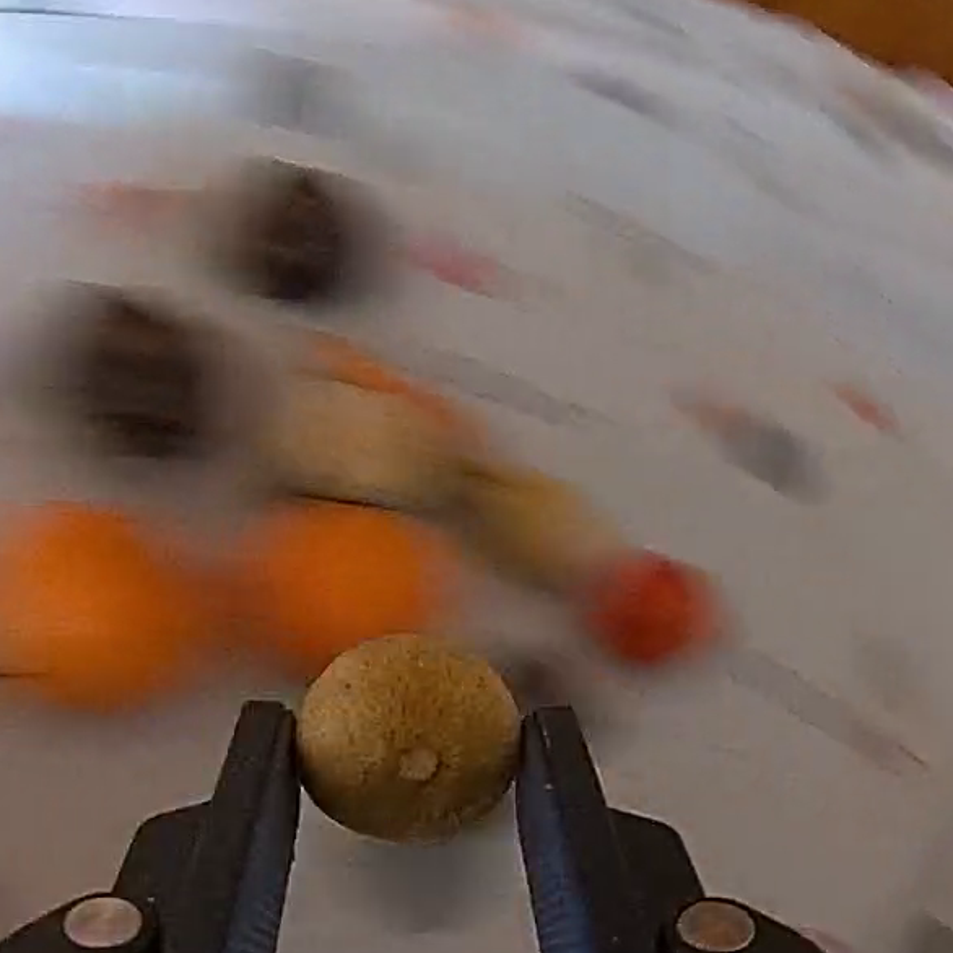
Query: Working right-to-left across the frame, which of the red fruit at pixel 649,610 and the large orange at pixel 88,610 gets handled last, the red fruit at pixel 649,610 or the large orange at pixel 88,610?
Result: The large orange.
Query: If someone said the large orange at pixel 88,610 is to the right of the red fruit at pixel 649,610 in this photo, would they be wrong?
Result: Yes.
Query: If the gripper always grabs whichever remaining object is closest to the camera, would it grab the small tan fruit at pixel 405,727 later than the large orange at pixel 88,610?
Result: No.
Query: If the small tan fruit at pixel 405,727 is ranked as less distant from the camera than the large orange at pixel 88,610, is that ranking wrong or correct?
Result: Correct.
